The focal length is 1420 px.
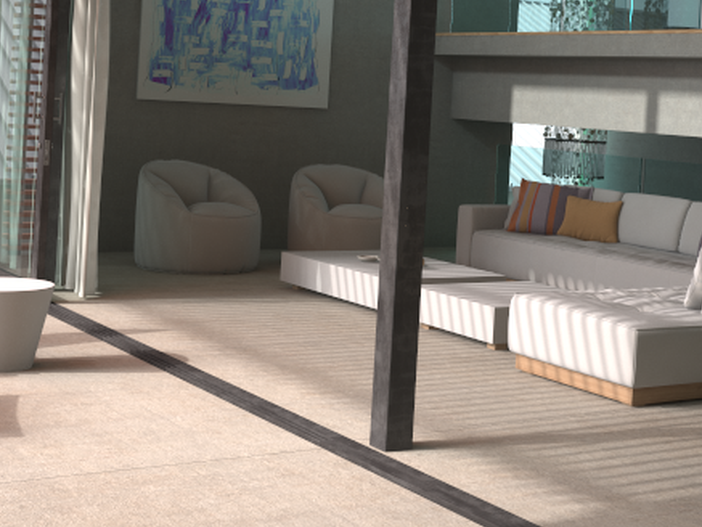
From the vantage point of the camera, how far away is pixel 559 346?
6914 mm

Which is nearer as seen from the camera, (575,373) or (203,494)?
(203,494)

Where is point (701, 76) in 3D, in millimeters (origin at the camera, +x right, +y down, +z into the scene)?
(2564, -1362, 10163)

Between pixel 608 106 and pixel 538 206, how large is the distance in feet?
3.88

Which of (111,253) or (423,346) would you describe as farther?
(111,253)

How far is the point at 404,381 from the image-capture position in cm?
559

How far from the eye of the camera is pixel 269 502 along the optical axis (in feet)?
16.3

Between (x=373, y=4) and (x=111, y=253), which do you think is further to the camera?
(x=373, y=4)

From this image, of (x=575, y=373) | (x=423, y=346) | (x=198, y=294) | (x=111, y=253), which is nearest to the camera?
(x=575, y=373)

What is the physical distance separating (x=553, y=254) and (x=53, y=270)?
3.30 m

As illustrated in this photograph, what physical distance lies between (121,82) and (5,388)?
5.36m

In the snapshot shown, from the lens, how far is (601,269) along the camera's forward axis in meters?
9.34

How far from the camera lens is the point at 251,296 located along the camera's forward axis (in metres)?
9.58

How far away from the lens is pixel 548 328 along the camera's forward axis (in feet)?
22.9

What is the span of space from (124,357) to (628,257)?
3454 mm

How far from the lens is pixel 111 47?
11490 mm

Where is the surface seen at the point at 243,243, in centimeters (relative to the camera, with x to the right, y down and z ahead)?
(-78, -16, 1066)

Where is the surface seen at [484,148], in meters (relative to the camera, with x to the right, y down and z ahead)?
(1.25, -1.08, 13.34)

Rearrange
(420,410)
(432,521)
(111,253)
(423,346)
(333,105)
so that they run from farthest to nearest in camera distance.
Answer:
(333,105)
(111,253)
(423,346)
(420,410)
(432,521)

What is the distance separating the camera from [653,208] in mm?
10014

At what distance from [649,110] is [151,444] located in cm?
612

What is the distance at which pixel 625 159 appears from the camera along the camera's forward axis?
11716 mm

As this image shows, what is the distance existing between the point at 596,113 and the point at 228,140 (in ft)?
10.2
